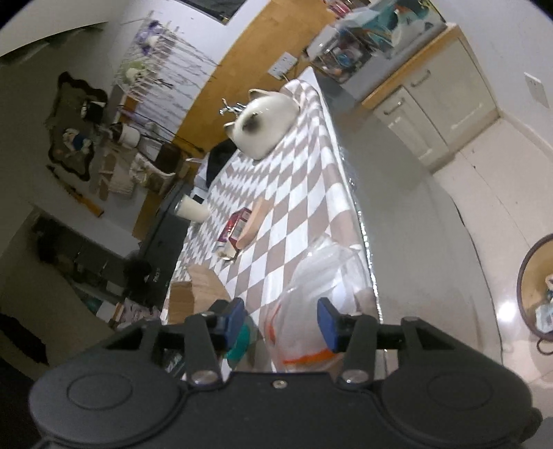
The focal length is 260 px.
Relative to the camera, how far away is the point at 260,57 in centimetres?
121.4

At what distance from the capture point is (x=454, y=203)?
3.014 ft

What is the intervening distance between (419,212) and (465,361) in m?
0.392

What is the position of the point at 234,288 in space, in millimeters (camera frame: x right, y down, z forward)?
(-70, 73, 374)

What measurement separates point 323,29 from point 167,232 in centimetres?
165.1

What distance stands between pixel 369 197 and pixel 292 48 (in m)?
1.367

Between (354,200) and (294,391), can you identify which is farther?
(354,200)

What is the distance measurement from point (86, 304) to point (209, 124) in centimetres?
223.7

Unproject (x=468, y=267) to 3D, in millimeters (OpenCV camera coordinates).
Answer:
(446, 65, 497)

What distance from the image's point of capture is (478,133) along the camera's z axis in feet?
2.865

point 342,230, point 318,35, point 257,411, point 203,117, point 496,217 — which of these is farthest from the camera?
point 203,117

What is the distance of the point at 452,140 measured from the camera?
92.7cm

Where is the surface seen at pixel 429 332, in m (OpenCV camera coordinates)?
(0.051, 0.033, 0.075)

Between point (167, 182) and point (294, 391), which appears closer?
point (294, 391)

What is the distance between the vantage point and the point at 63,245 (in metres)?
1.852

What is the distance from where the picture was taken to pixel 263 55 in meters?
1.204

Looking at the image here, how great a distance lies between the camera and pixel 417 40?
25.61 inches

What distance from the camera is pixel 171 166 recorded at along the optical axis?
5.641 feet

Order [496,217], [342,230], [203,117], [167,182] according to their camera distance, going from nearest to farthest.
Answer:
[342,230]
[496,217]
[203,117]
[167,182]

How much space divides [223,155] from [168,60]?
0.758 meters

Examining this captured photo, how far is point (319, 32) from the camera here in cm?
107.4

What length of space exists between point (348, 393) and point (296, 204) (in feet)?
0.962

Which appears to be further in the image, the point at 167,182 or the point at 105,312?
the point at 105,312
